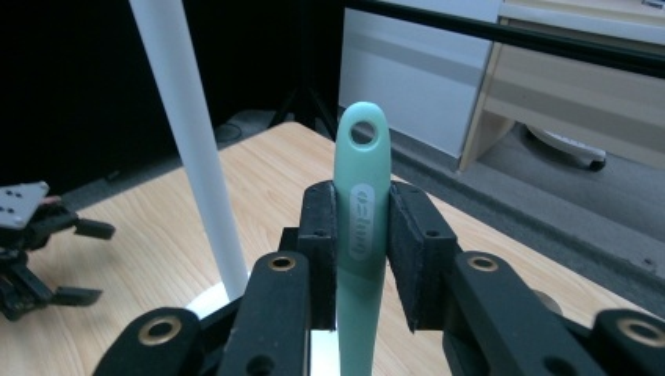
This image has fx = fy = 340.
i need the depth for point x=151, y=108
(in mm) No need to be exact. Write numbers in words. One thousand three hundred fifty millimetres
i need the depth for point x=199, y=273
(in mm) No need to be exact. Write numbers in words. Four hundred twenty-three millimetres
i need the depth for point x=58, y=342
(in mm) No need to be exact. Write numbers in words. Three hundred fifty-four millimetres
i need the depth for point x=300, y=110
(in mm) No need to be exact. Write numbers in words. One thousand six hundred eighty-six millimetres
